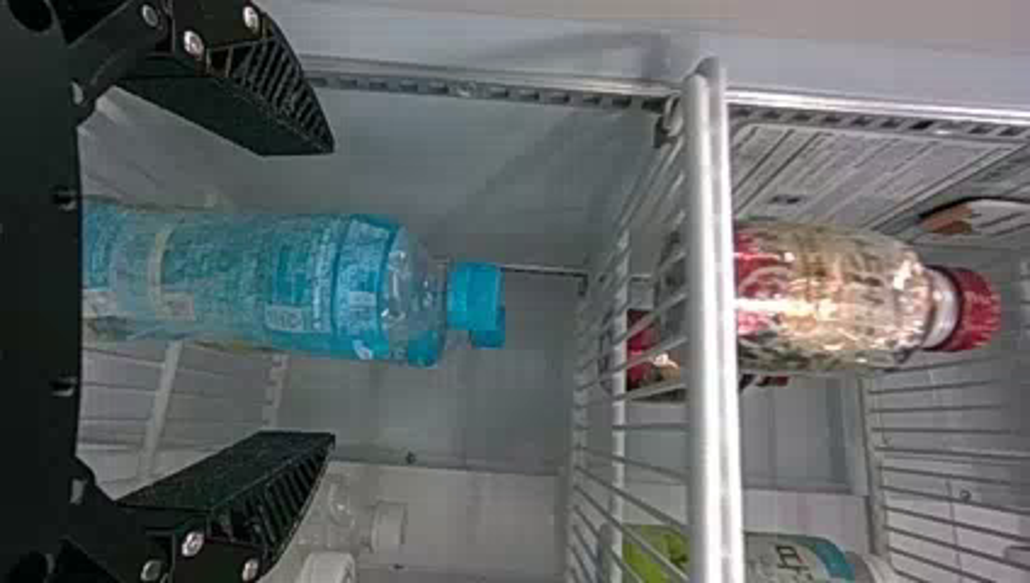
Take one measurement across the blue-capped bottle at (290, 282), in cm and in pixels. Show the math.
Actual size ≈ 5.7 cm
Edge pixels: (287, 348), (294, 214)
Size in the image = sqrt((294 - 287)^2 + (348 - 214)^2) = 134 px
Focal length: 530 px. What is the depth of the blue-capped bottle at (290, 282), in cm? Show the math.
Depth = focal length * actual size / size in the image = 530 * 5.7 / 134 = 22.5 cm
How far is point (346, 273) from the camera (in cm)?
21.4
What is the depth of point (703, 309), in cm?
16.8
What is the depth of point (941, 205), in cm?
32.2
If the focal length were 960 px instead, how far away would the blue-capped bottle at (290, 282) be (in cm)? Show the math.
Depth = focal length * actual size / size in the image = 960 * 5.7 / 134 = 40.8 cm
